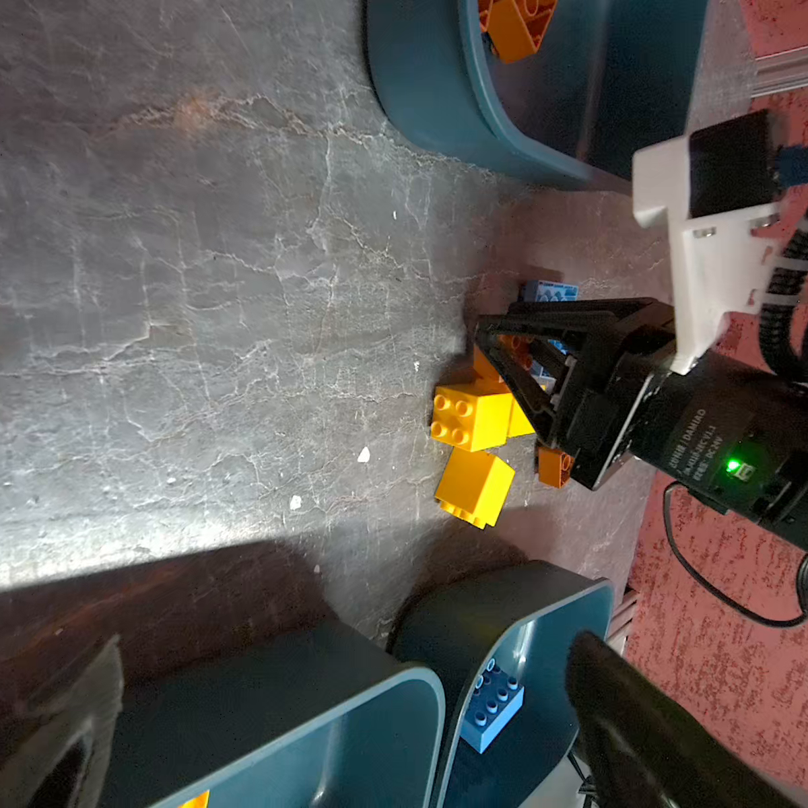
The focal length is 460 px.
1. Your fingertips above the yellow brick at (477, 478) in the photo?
no
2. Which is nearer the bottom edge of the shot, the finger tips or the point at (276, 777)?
the point at (276, 777)
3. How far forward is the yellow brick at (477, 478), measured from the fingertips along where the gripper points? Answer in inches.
roughly 7.1in
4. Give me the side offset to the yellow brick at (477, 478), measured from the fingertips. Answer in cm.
right: 8.9cm
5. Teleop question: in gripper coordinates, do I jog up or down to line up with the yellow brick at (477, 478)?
down
